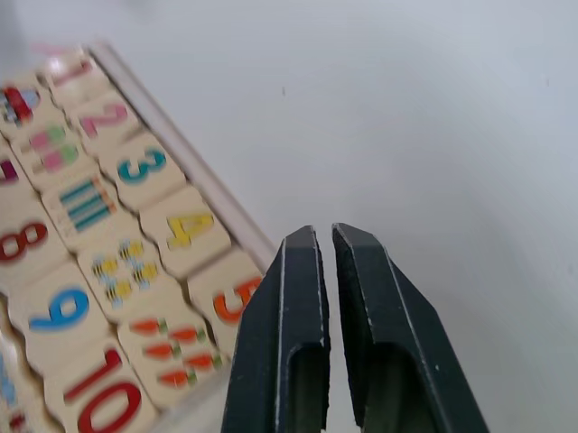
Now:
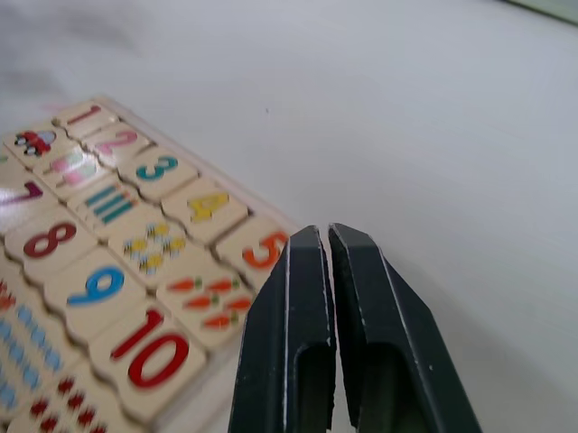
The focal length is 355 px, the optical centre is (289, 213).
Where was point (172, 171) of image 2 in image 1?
[157, 173]
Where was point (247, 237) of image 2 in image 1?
[222, 279]
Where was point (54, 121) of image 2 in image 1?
[40, 77]
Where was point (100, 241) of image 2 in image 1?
[71, 253]
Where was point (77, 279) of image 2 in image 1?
[41, 296]
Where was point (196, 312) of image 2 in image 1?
[155, 361]
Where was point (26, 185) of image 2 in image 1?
[3, 164]
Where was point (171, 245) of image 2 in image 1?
[142, 272]
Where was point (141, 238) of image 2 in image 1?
[112, 257]
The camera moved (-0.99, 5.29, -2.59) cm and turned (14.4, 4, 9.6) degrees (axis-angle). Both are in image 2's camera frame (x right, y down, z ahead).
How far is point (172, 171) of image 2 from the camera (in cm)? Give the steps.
Match in image 1: (157, 173)
Lens distortion: small
Without the rotation = (157, 173) rotated by (-14.4, -4, -9.6) degrees = (129, 288)
Parallax in y = 288 − 171 = 117 px
Pixels from centre = 288 − 213 = 75 px
Depth = (focal length × move down − pixels from centre × move ahead) ÷ parallax = (355 × 5.29 − 75 × (-2.59)) ÷ 117 = (1877.95 − (-194.25)) ÷ 117 = 2072.2 ÷ 117 = 17.7 cm
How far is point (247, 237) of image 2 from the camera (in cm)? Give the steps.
Match in image 1: (222, 279)
Lens distortion: small
Without the rotation = (222, 279) rotated by (-14.4, -4, -9.6) degrees = (210, 394)
Parallax in y = 394 − 237 = 157 px
Pixels from centre = 394 − 213 = 181 px
Depth = (focal length × move down − pixels from centre × move ahead) ÷ parallax = (355 × 5.29 − 181 × (-2.59)) ÷ 157 = (1877.95 − (-468.79)) ÷ 157 = 2346.74 ÷ 157 = 14.9 cm
